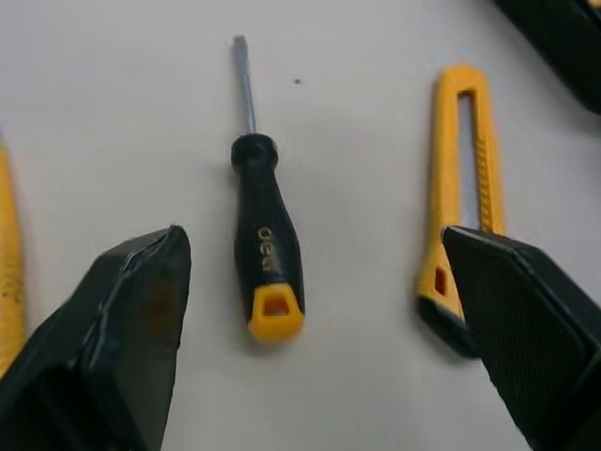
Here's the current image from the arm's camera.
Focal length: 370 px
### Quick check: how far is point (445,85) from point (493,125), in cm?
Close to 3.3cm.

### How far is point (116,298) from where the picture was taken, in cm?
Point (116,298) sits about 6.0cm away.

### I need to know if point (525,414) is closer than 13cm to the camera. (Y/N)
Y

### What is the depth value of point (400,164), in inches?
7.0in.

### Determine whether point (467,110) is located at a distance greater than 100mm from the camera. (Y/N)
Y

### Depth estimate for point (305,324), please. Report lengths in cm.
Close to 14.1cm.

